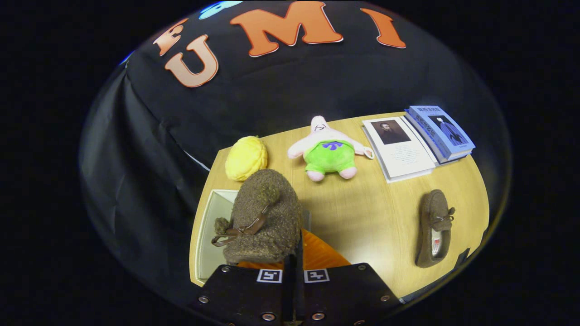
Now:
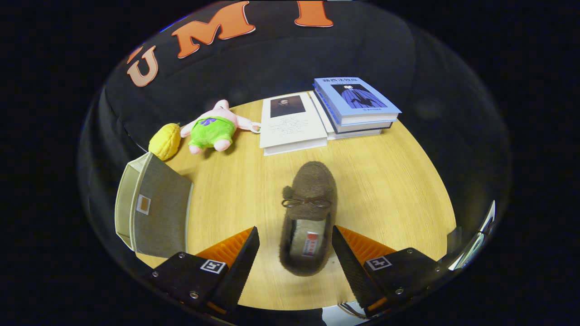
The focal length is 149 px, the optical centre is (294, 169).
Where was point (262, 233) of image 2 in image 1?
[397, 252]
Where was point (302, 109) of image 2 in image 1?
[407, 138]
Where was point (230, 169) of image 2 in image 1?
[356, 196]
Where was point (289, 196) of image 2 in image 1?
[434, 221]
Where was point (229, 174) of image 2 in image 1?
[357, 202]
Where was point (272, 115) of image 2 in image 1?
[384, 141]
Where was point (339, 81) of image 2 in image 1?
[429, 111]
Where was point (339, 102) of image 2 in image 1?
[444, 138]
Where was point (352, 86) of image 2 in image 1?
[441, 118]
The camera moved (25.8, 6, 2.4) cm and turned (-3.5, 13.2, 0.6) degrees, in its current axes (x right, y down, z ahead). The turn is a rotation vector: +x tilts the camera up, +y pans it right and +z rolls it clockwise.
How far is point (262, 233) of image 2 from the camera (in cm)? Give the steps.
Same point in image 1: (397, 252)
Lens distortion: too large to triangulate
Depth ~ 28.0 cm
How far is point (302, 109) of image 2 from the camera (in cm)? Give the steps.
Same point in image 1: (407, 138)
Lens distortion: too large to triangulate
Depth ~ 43.5 cm
